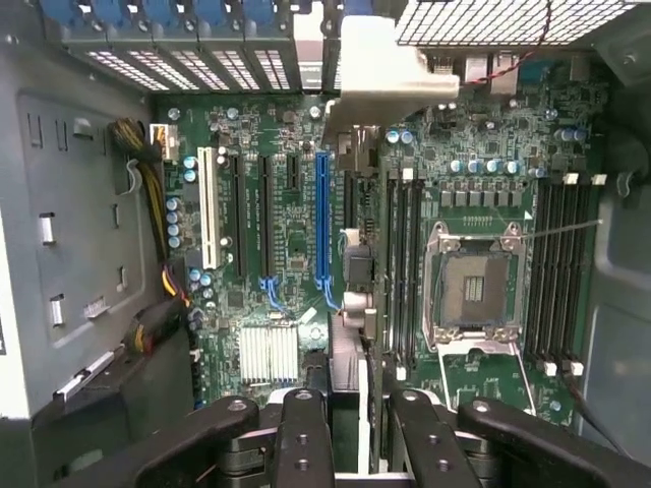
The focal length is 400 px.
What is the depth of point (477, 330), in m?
0.307
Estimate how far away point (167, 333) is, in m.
0.263
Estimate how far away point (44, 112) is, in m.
0.176
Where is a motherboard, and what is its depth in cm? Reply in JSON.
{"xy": [449, 241], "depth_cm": 29.4}
